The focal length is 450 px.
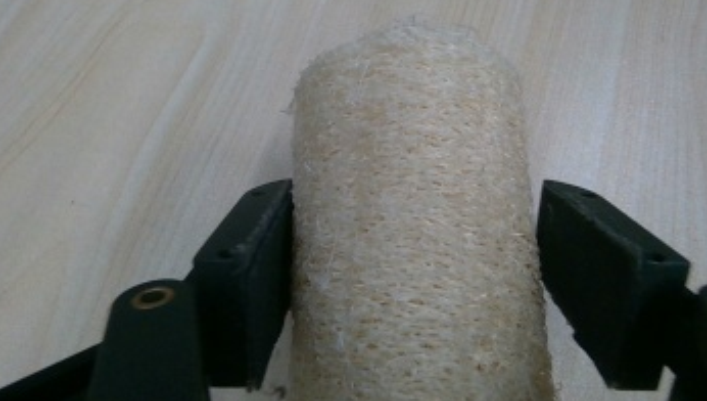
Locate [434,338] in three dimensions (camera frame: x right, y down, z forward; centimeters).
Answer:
(1.2, 2.0, 6.5)

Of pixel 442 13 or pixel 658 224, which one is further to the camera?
pixel 442 13

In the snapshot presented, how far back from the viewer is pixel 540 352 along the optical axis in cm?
6.5

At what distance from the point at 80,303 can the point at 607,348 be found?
0.396 ft

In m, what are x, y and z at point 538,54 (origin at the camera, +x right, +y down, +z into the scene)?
(0.057, -0.045, 0.131)

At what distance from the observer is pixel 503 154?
2.78 inches

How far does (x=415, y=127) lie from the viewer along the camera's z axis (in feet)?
0.240

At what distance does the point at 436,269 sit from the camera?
68mm

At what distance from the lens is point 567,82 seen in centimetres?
12.8

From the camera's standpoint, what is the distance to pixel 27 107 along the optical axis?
5.32 inches

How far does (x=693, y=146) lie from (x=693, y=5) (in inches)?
1.97

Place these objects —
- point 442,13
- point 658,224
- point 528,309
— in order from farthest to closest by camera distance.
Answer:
1. point 442,13
2. point 658,224
3. point 528,309

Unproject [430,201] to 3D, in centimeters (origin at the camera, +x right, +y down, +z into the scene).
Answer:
(1.2, 0.0, 7.1)

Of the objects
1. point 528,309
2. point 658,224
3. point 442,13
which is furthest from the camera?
point 442,13

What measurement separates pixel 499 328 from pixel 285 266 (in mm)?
37

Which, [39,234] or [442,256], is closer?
[442,256]

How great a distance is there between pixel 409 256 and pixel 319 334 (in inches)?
0.69

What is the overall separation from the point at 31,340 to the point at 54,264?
1.9 centimetres

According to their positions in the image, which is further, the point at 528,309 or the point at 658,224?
the point at 658,224

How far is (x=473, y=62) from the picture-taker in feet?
0.256

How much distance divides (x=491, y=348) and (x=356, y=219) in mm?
28

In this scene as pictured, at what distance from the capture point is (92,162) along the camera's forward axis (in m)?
0.129

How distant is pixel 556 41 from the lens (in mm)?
132
